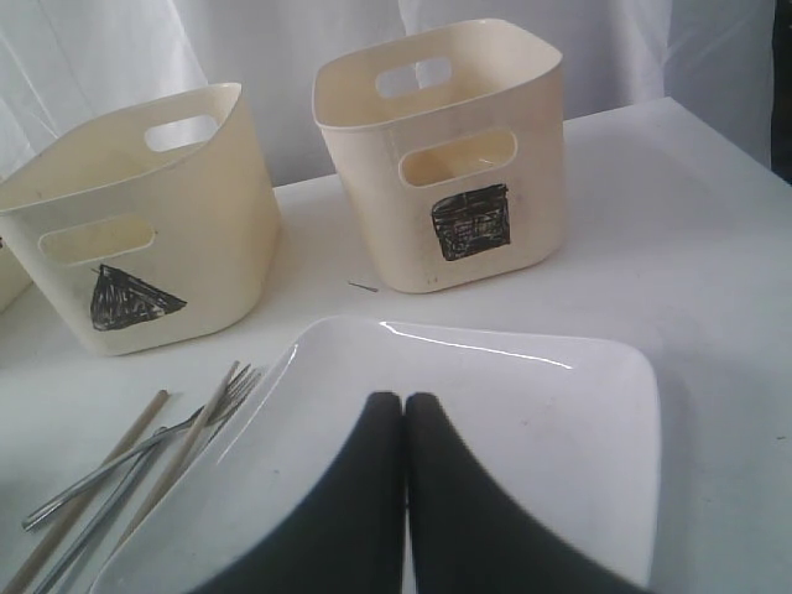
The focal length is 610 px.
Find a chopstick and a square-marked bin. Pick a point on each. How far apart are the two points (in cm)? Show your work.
Chopstick: at (78, 504), depth ~ 33.2 cm
Square-marked bin: at (449, 166), depth ~ 55.2 cm
Offset across the image ~ 31.2 cm
Depth offset = 55.2 - 33.2 = 22.0 cm
Straight-line distance = sqrt(offset across the image**2 + depth offset**2) = sqrt(31.2**2 + 22.0**2) = 38.2 cm
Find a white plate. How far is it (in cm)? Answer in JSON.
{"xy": [557, 413], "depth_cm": 30.0}
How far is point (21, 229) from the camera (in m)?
0.39
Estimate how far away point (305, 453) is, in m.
0.32
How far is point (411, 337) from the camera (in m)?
0.37
